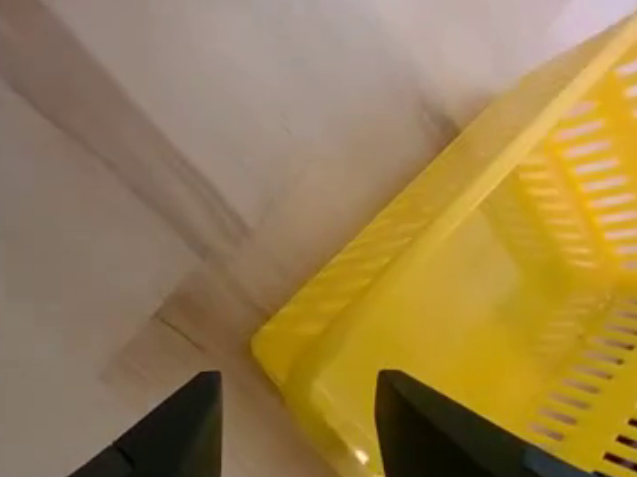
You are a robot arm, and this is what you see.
Q: What's the fingertip-to-target distance if the target is the yellow basket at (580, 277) (cm)?
A: 15.9 centimeters.
